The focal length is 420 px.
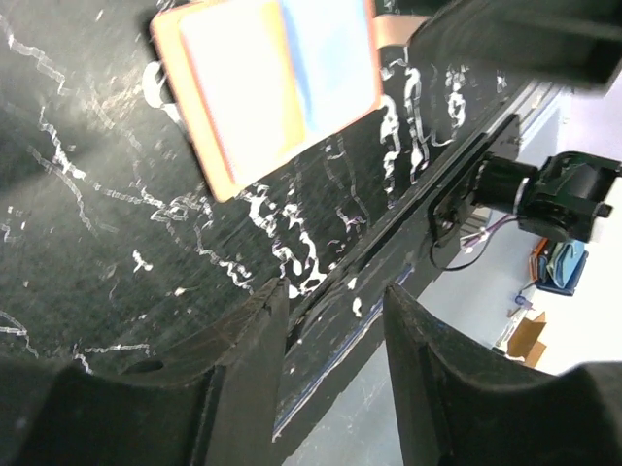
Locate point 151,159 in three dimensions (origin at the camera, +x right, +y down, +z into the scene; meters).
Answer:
(-0.084, -0.039, 0.229)

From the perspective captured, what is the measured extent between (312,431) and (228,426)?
401 mm

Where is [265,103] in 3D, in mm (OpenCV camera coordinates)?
(-26, -77, 252)

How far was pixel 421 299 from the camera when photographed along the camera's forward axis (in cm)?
51.7

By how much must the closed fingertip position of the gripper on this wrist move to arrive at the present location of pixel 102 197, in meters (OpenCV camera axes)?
(-0.113, -0.037, 0.070)

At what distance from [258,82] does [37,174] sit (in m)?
0.120

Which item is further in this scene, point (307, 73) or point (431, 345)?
point (307, 73)

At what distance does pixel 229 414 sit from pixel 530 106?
61.0 centimetres

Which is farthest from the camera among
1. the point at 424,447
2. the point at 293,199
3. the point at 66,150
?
the point at 293,199

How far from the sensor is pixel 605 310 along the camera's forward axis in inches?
90.91

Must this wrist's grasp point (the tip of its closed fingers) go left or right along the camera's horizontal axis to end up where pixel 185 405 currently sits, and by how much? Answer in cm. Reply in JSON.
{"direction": "left", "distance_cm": 2.5}

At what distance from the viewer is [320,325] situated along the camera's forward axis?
0.391 m

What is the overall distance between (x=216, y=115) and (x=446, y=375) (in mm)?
202

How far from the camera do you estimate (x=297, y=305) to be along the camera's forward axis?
356 millimetres

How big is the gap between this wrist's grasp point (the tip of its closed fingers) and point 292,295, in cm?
20.1

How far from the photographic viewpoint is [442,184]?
1.498 feet

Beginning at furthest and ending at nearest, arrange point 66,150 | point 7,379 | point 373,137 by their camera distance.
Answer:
point 373,137, point 66,150, point 7,379

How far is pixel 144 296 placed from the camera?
0.254 m

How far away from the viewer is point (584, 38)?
0.524 feet

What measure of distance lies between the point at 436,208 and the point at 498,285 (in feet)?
1.137

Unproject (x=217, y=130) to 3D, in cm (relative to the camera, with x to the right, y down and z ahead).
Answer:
(-5.1, -5.7, 23.8)

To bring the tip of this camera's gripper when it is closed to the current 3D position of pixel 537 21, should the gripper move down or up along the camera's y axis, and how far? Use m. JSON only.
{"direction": "up", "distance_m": 0.103}

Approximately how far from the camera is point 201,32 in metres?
0.212

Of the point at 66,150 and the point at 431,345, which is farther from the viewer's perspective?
the point at 66,150

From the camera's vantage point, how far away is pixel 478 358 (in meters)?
0.077

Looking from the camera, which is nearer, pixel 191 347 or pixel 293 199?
pixel 191 347

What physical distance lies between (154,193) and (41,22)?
0.090 metres
